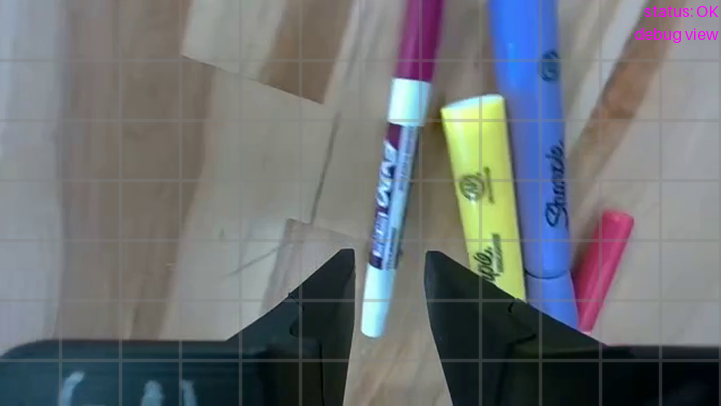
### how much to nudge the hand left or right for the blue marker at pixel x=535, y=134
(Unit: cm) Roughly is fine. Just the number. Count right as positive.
4

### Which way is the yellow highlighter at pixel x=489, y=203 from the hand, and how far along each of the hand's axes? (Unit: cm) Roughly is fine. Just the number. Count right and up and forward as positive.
(3, 2, 1)

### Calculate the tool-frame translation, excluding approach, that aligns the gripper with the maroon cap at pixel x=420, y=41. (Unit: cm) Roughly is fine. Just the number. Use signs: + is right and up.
(1, 6)

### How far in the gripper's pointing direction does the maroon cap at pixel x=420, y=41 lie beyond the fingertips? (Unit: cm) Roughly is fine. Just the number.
2

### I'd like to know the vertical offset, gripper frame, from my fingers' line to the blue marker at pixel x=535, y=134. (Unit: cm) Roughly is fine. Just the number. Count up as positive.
4

